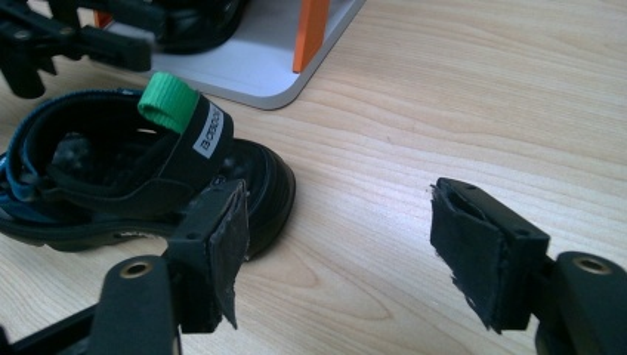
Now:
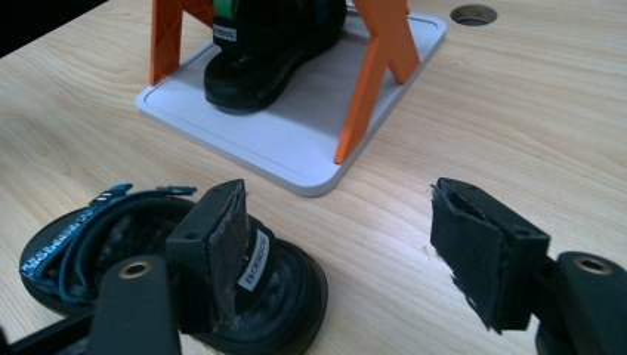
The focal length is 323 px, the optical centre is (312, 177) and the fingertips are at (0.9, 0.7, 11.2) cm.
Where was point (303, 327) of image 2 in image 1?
[274, 207]
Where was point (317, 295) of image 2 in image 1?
[283, 180]
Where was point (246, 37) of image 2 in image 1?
out of view
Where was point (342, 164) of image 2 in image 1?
[300, 74]
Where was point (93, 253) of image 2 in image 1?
[42, 148]
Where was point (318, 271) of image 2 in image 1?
[284, 164]
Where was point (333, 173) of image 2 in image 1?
[292, 83]
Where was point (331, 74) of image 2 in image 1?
out of view
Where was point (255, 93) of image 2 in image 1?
[213, 26]
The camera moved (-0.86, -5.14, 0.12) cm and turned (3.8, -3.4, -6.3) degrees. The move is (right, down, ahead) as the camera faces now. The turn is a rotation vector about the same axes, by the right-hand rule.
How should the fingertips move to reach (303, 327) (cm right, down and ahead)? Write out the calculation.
In image 1: (274, 207)
Lens distortion: small
Corrected for the turn = (274, 207) rotated by (-3.8, 3.4, 6.3) degrees = (289, 225)
Disparity in y = 225 - 327 = -102 px
Pixels from centre = 225 - 177 = 48 px
Depth = (focal length * move down - pixels from centre * move ahead) / disparity = (323 * (-5.14) - 48 * 0.12) / (-102) = (-1660.22 - 5.76) / (-102) = -1665.98 / (-102) = 16.3 cm
Right of the camera = (x - centre x) * depth / focal length = (303 - 312) * 16.3 / 323 = -0.5 cm
Down from the camera = (y - centre y) * depth / focal length = (327 - 177) * 16.3 / 323 = 7.6 cm
Offset = (right, down, depth) - fingertips = (-0.5, 7.6, 16.3) - (0.9, 0.7, 11.2) = (-1.4, 6.9, 5.1) cm
Would the fingertips close on that exact spot? no
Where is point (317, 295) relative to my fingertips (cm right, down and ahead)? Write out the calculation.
In image 1: (283, 180)
Lens distortion: small
Corrected for the turn = (283, 180) rotated by (-3.8, 3.4, 6.3) degrees = (301, 199)
Disparity in y = 199 - 295 = -96 px
Pixels from centre = 199 - 177 = 22 px
Depth = (focal length * move down - pixels from centre * move ahead) / disparity = (323 * (-5.14) - 22 * 0.12) / (-96) = (-1660.22 - 2.64) / (-96) = -1662.86 / (-96) = 17.3 cm
Right of the camera = (x - centre x) * depth / focal length = (317 - 312) * 17.3 / 323 = 0.3 cm
Down from the camera = (y - centre y) * depth / focal length = (295 - 177) * 17.3 / 323 = 6.3 cm
Offset = (right, down, depth) - fingertips = (0.3, 6.3, 17.3) - (0.9, 0.7, 11.2) = (-0.6, 5.6, 6.1) cm
Would the fingertips close on that exact spot? no
